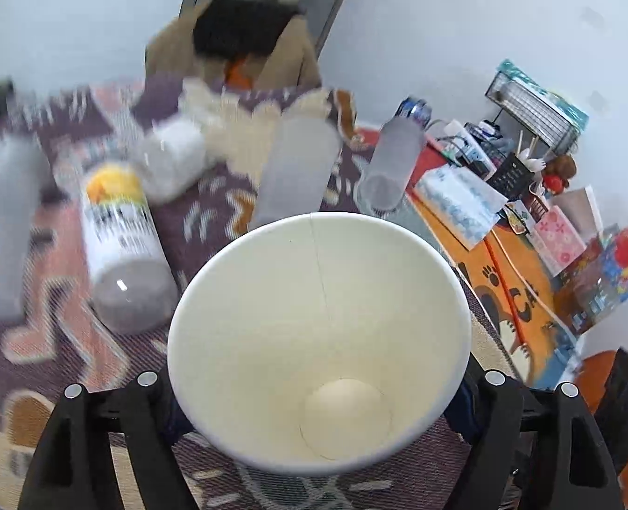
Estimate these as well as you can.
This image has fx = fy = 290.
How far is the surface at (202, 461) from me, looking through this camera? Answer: The surface at (202, 461) sits about 14.4 centimetres away.
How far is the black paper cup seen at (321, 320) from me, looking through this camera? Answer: The black paper cup seen at (321, 320) sits about 10.8 centimetres away.
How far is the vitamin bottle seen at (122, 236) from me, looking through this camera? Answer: The vitamin bottle seen at (122, 236) sits about 15.8 centimetres away.
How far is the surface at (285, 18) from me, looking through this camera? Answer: The surface at (285, 18) sits about 64.5 centimetres away.
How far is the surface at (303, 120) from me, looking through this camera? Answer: The surface at (303, 120) sits about 30.2 centimetres away.
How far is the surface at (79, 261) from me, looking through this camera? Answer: The surface at (79, 261) sits about 18.9 centimetres away.
